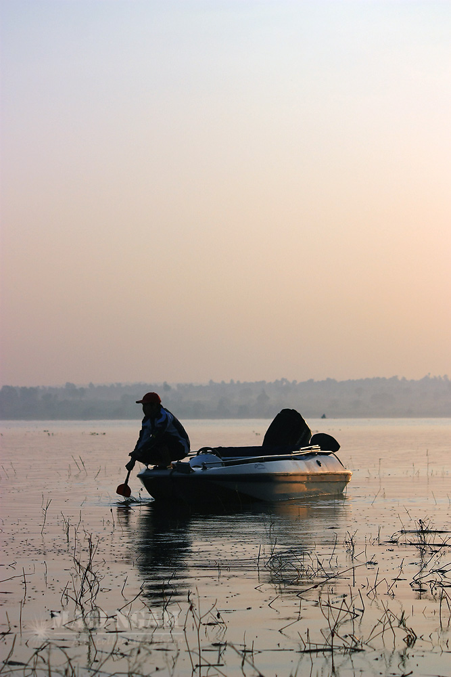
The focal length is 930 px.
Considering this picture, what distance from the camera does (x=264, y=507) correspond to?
22.1 metres

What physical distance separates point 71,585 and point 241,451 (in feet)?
43.0

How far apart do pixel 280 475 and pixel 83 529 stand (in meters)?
6.59

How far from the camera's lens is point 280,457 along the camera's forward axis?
939 inches

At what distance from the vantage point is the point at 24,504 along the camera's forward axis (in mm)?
22781

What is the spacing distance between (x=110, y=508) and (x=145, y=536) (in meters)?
5.44

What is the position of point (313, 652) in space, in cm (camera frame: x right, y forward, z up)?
(81, 860, -289)

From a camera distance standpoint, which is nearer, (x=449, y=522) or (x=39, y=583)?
(x=39, y=583)

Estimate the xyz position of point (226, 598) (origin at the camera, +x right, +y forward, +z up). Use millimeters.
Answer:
(8, 10906, -3030)

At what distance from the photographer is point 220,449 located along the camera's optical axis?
24.4m

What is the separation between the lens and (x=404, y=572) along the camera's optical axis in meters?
12.8

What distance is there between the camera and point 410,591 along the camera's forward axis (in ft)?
37.4

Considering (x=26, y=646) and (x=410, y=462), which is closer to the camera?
(x=26, y=646)

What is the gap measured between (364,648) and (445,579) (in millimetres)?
3887

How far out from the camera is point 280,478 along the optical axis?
23.0 m

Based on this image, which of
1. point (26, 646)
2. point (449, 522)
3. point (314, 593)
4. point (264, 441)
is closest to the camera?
point (26, 646)

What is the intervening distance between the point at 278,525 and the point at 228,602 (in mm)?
8011

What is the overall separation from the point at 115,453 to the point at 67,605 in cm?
4295

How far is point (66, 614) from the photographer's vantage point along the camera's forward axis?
1002 cm

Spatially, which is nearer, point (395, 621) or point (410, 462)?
point (395, 621)

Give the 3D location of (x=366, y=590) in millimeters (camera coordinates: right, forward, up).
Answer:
(1726, 11398, -3075)

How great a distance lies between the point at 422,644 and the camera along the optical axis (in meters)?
8.90

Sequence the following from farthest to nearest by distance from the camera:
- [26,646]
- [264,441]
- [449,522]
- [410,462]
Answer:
[410,462]
[264,441]
[449,522]
[26,646]
